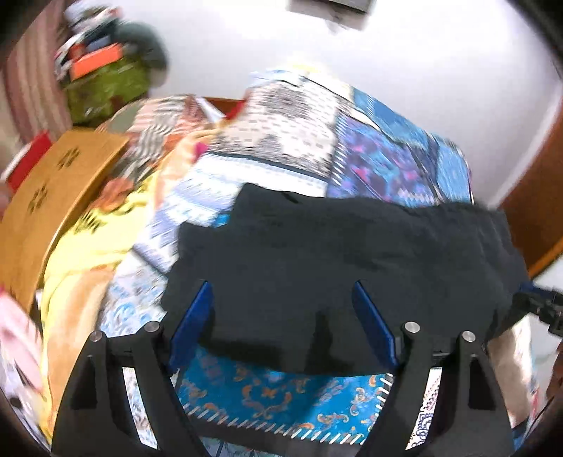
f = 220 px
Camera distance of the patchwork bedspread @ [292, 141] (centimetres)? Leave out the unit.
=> 34.3
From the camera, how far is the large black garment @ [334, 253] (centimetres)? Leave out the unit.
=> 18.6
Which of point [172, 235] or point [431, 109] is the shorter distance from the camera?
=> point [172, 235]
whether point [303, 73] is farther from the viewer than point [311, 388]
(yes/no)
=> yes
